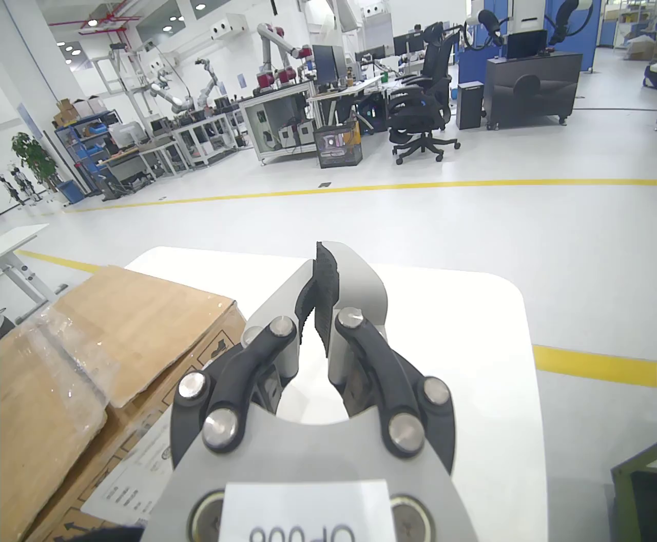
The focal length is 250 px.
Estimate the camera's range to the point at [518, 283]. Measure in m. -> 1.110
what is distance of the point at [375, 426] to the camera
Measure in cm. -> 6.0
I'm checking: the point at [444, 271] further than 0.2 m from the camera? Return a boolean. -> true
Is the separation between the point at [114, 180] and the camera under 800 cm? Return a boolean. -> true
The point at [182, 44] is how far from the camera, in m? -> 5.493
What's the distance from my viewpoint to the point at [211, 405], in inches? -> 2.5
